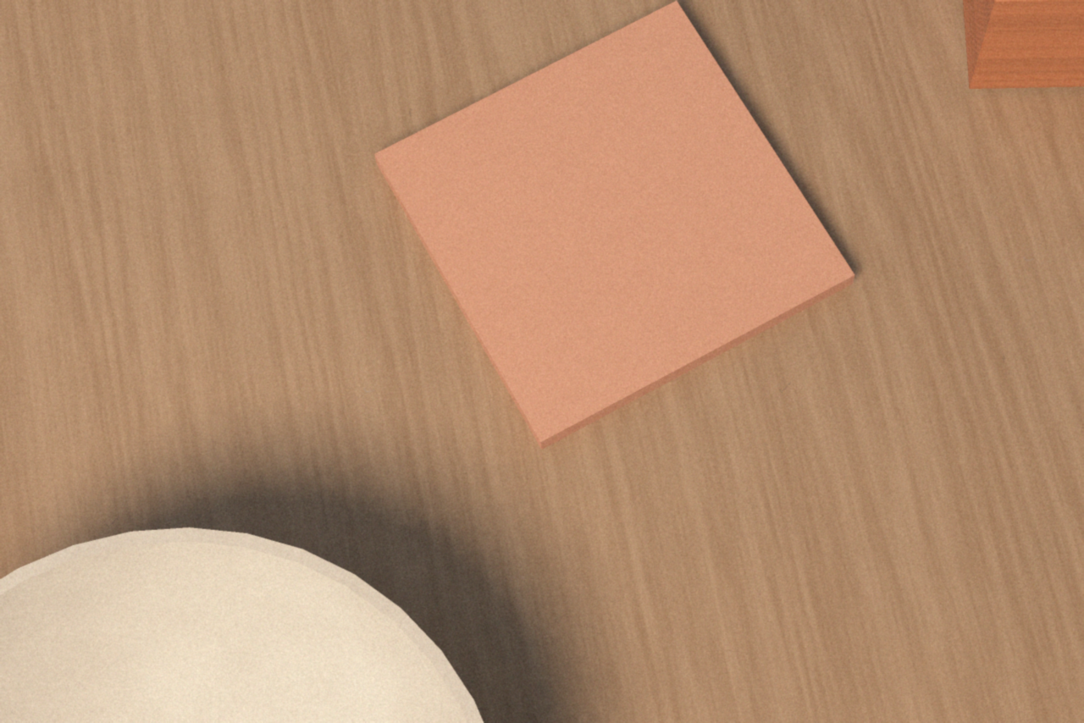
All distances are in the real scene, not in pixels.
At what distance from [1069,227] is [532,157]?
12.9 cm

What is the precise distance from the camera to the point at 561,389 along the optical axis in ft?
1.735

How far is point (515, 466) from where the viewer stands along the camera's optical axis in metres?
0.529

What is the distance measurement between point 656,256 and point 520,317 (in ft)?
0.116

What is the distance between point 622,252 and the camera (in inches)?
21.26

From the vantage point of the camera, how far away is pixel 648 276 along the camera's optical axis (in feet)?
1.764

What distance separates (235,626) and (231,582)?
0.013 meters

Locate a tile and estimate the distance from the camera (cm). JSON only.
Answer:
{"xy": [612, 223], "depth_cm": 54.3}

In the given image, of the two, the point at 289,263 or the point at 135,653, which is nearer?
the point at 135,653

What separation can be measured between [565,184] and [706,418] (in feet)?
0.218

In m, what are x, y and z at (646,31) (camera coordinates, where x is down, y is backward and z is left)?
(-0.081, -0.560, -0.026)

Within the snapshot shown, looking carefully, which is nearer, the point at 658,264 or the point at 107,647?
the point at 107,647

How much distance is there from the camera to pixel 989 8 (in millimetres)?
523

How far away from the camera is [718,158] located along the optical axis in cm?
54.7

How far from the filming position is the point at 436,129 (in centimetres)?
55.3

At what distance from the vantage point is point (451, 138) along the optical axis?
55.2 centimetres

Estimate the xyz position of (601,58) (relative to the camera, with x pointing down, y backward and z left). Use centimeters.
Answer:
(-7.4, -55.8, -1.5)

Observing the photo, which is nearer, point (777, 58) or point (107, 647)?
point (107, 647)
